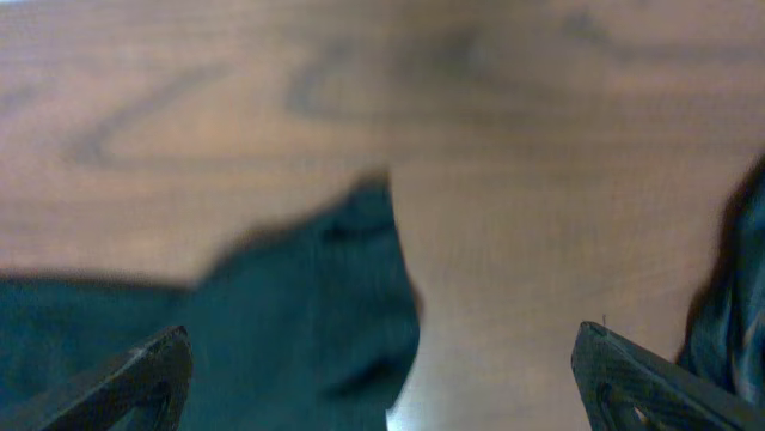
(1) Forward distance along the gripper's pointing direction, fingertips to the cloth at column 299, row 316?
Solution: Projected onto the approach axis, the distance from the fingertips to the cloth at column 299, row 316 comes to 11.1 centimeters.
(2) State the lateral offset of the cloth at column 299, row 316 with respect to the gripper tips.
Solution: Lining my fingers up with the cloth at column 299, row 316 takes a sideways move of 4.7 centimeters left.
